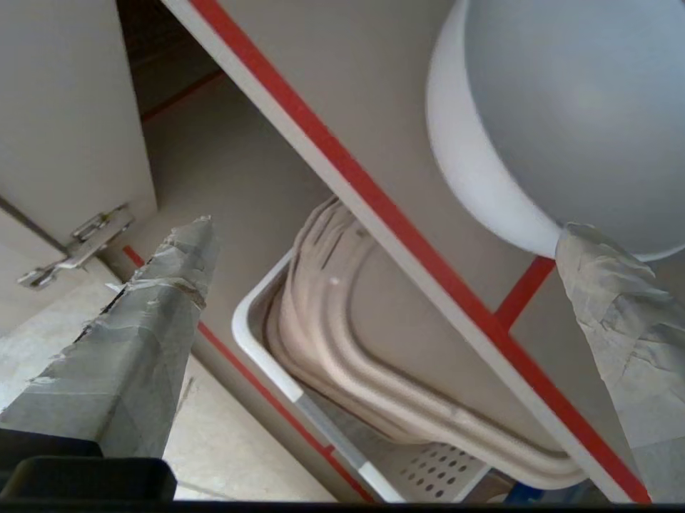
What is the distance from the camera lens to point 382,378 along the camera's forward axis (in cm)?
27.6

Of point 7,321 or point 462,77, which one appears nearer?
point 462,77

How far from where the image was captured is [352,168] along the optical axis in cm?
18.5

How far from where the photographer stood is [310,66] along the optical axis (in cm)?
18.4

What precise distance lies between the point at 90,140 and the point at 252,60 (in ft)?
0.594

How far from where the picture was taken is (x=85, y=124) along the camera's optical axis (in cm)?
28.5

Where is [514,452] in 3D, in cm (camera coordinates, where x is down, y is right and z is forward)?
(12.4, 10.8, 28.7)

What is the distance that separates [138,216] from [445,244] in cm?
41.7

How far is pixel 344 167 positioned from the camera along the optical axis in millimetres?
185

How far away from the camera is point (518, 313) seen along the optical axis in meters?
0.199

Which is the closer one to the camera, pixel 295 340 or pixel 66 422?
pixel 66 422

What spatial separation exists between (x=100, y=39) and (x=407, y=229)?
0.181 m

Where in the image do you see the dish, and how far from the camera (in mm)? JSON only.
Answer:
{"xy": [578, 120], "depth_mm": 193}

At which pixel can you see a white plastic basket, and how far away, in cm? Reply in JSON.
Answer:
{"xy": [293, 399], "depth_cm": 37.8}

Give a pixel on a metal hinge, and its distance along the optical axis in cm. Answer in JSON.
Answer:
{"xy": [75, 242], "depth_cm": 43.9}

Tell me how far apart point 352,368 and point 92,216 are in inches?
11.30

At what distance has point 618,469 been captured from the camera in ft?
0.669

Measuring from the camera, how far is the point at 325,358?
278 millimetres

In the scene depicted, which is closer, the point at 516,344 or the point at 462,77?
the point at 462,77

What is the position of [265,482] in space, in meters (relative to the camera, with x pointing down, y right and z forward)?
(0.304, -0.103, 0.618)
